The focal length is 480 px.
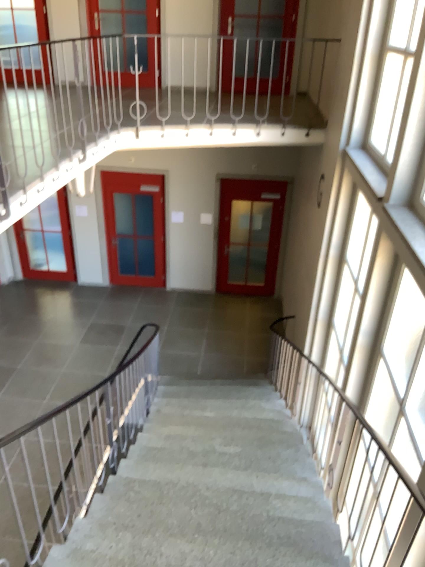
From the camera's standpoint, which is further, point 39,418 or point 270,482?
point 270,482

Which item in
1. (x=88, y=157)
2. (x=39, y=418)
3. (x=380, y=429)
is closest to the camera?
(x=39, y=418)

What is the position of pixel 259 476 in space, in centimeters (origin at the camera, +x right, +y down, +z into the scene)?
(37, 154, 368)

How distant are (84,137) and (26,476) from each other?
10.0ft

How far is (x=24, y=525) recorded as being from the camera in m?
2.18

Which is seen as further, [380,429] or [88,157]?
[88,157]

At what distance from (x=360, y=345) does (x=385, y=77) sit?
219 centimetres

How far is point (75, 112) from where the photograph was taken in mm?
4184

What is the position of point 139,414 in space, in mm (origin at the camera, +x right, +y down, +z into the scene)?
(-719, 1364, 4742)

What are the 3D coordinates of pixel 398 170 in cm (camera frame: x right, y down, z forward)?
(122, -70, 310)

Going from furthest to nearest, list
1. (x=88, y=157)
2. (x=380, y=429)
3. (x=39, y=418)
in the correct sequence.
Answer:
1. (x=88, y=157)
2. (x=380, y=429)
3. (x=39, y=418)

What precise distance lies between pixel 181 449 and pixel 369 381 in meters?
1.69

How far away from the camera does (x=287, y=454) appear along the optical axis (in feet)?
13.8

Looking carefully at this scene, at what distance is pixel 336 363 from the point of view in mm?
4660

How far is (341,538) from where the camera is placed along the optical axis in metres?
2.89

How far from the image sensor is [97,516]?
289cm

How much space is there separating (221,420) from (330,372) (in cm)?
122

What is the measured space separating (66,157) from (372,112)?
8.90 ft

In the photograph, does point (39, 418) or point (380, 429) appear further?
point (380, 429)

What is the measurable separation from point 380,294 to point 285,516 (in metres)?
1.69

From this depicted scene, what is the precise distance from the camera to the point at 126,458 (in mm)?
3844

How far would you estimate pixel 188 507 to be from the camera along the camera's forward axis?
3.15 metres

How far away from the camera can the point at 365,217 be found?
4.47 meters
